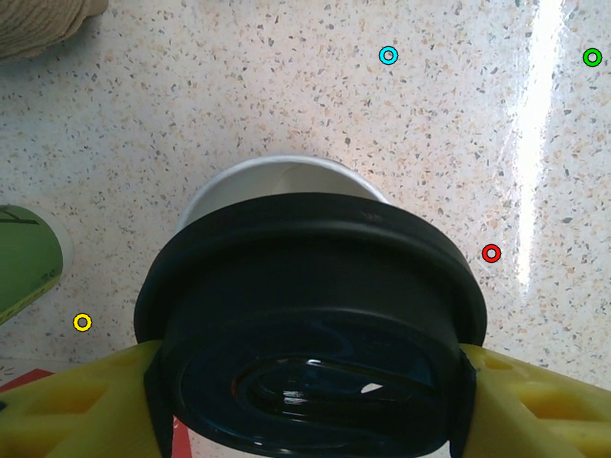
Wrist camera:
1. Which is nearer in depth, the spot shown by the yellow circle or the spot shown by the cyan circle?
the spot shown by the cyan circle
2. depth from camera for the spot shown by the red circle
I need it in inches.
9.0 in
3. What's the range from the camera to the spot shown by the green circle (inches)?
7.6 in
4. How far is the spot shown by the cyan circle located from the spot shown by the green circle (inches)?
4.1 in
